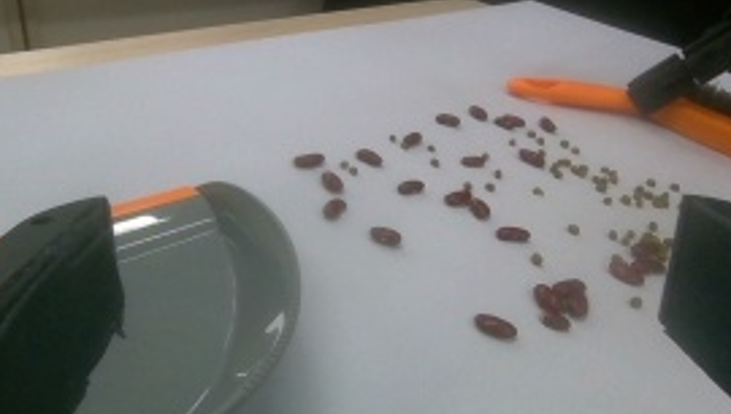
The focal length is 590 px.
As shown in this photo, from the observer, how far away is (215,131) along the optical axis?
0.344 meters

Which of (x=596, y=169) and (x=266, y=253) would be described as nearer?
(x=266, y=253)

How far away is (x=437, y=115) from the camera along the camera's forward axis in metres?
0.403

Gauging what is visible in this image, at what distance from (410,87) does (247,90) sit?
12.1 cm

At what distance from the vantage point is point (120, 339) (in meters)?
0.203

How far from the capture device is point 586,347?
23.5 cm

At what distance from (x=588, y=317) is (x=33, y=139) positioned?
0.958 ft

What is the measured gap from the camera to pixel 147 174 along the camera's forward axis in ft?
0.971

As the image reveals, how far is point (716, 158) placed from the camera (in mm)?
402

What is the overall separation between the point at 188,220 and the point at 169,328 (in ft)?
0.209

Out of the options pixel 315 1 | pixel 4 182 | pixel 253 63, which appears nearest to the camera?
pixel 4 182

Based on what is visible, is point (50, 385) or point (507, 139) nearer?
point (50, 385)

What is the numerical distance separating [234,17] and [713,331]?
1751mm

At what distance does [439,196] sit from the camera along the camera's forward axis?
31.4cm

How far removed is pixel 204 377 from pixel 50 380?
0.435ft

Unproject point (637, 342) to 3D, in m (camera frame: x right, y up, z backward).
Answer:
(0.108, -0.054, -0.242)

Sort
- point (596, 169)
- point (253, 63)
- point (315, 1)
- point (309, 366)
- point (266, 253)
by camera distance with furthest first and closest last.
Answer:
point (315, 1), point (253, 63), point (596, 169), point (266, 253), point (309, 366)

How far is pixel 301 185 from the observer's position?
0.307 metres

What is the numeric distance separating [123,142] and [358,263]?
0.518 ft

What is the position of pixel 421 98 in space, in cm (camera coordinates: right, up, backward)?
(3.9, 7.8, -42.4)

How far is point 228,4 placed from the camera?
5.415ft

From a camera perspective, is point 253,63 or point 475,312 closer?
point 475,312

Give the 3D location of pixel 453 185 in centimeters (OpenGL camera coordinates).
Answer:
(4.8, 1.2, -32.7)
